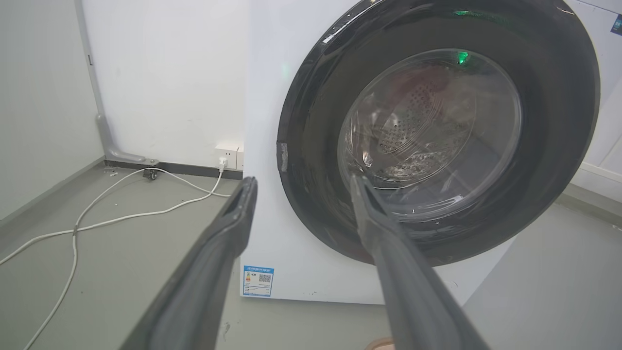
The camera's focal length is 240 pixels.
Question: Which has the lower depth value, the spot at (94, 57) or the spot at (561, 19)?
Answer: The spot at (561, 19).

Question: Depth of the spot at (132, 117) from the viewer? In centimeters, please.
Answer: About 100.3 centimeters.

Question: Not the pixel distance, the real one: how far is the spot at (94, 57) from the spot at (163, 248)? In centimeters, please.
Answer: About 77.8 centimeters.

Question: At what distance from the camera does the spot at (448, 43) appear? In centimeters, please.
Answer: About 32.5 centimeters.

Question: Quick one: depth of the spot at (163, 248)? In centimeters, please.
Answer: About 75.4 centimeters.

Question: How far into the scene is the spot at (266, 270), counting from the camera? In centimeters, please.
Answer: About 55.7 centimeters.

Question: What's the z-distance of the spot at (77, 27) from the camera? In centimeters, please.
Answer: About 79.0 centimeters.

